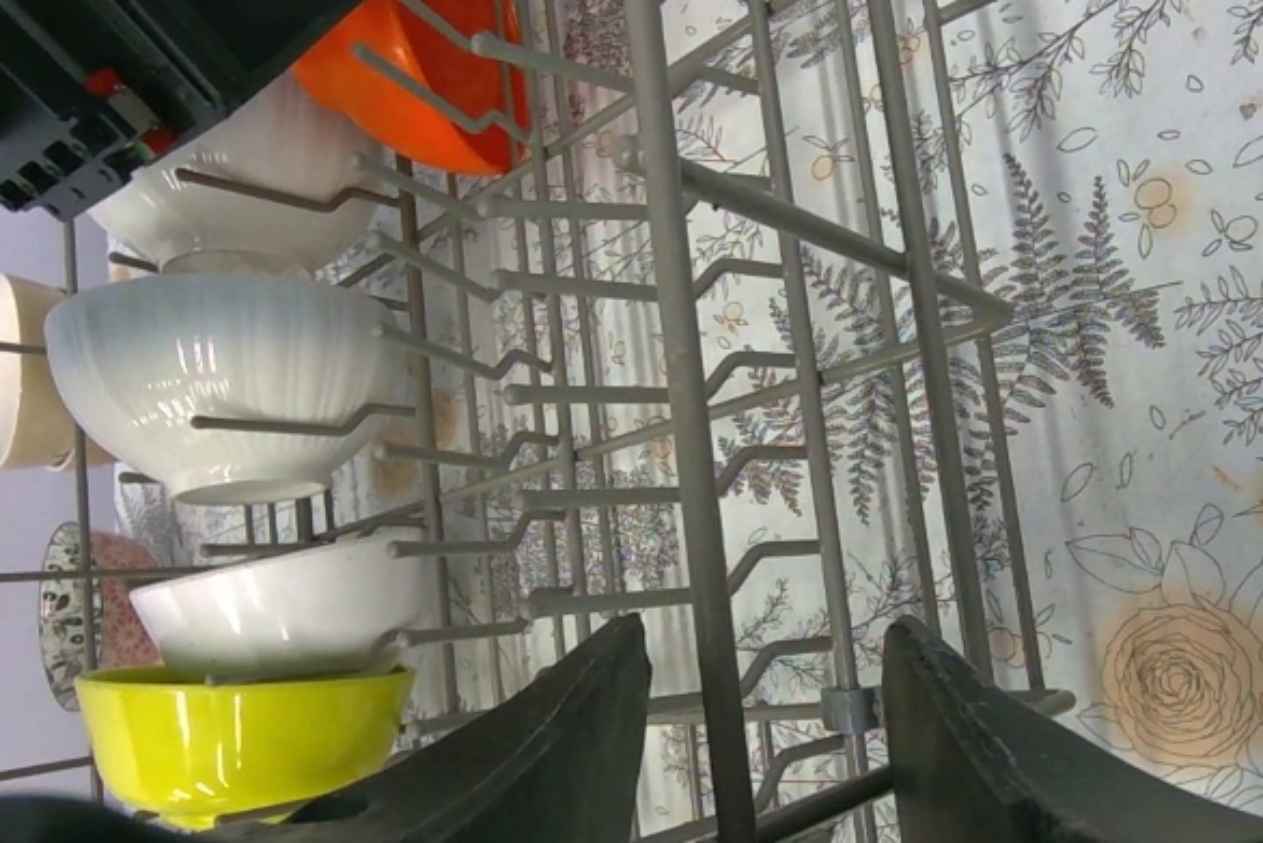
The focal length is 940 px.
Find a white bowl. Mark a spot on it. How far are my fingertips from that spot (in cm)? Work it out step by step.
Where the fingertips would meet: at (762, 636), depth ≈ 14.9 cm
White bowl: at (253, 348), depth ≈ 31.4 cm
Forward = object depth - fingertip depth = 31.4 - 14.9 = 16.5 cm
Right of the fingertips ≈ -17.4 cm
Down from the fingertips ≈ -7.7 cm
Total distance = √(forward² + right² + down²) = √(16.5² + (-17.4)² + (-7.7)²) = 25.2 cm
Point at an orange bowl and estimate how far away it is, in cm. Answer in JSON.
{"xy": [457, 74], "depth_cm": 30.0}
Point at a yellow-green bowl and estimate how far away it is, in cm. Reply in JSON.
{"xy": [223, 749], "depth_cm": 30.7}
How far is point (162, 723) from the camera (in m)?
0.303
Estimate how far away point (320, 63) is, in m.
0.294
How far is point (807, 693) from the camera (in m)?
0.304
